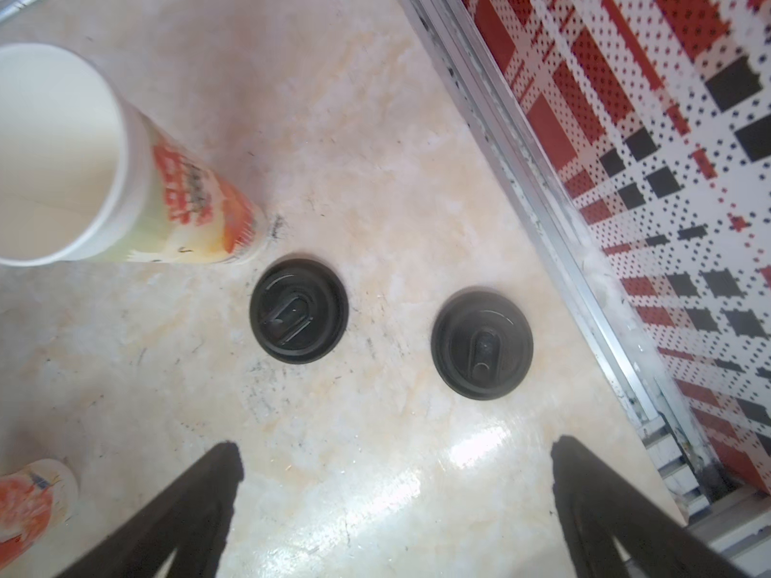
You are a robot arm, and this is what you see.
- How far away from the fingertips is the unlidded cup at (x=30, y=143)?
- 22.1 cm
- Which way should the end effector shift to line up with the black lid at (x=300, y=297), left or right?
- left
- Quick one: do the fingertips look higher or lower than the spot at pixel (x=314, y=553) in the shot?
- higher
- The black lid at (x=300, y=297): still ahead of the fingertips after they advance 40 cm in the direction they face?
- no
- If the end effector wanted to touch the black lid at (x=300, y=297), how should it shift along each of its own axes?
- 8.3 cm left, 5.1 cm down and 18.9 cm forward
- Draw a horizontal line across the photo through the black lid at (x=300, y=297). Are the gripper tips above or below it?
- below
